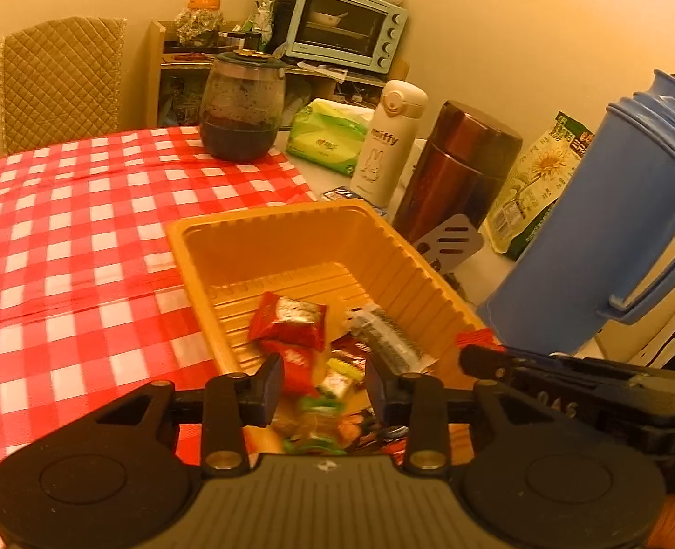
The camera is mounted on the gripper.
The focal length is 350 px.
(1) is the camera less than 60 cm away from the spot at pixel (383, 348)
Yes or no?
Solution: yes
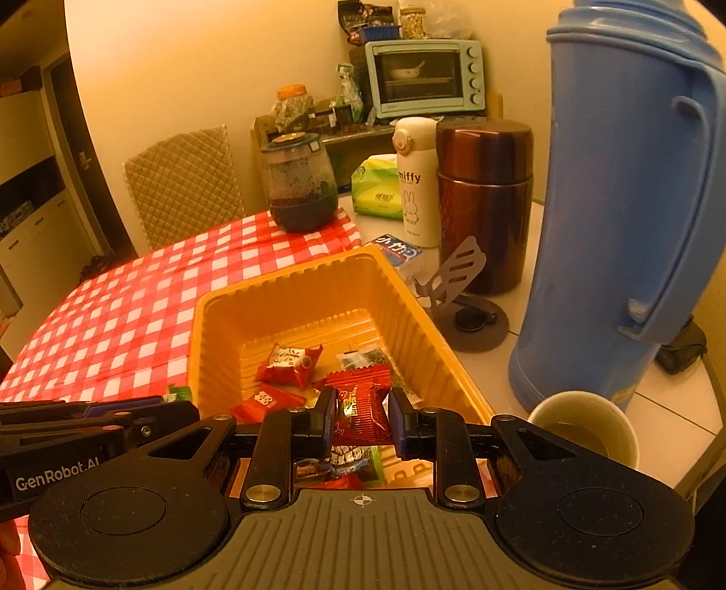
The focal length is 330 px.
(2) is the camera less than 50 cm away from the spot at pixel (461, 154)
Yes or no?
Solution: yes
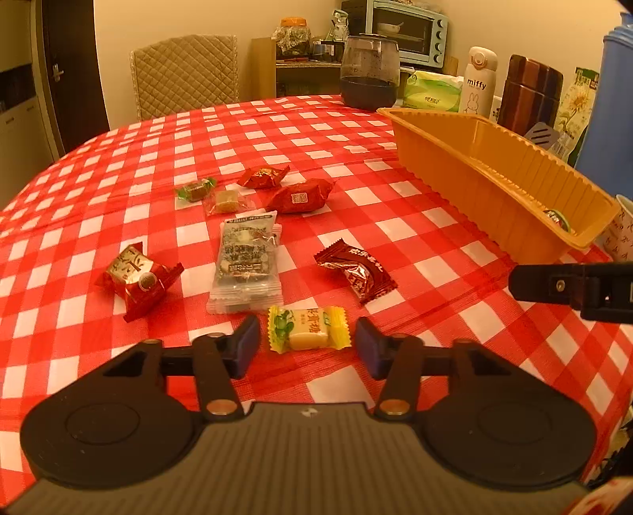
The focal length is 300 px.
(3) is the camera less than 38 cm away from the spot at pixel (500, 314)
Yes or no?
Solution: yes
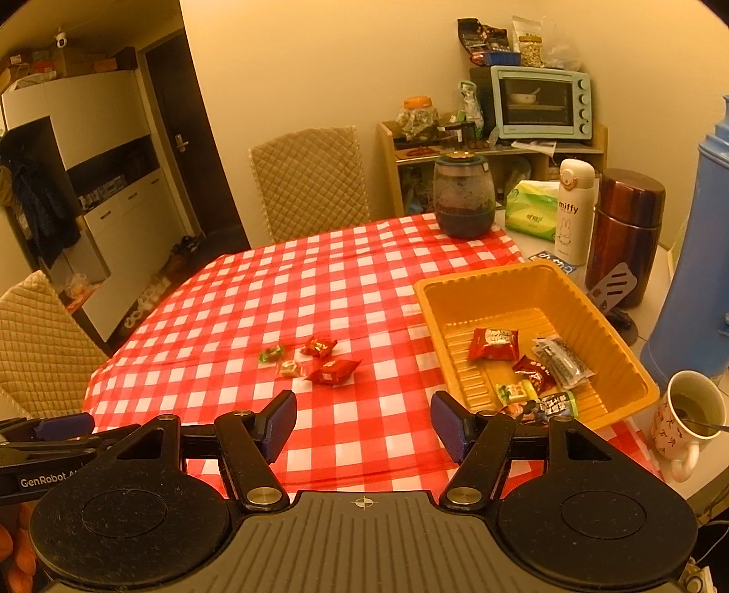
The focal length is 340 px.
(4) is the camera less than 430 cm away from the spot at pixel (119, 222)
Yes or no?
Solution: yes
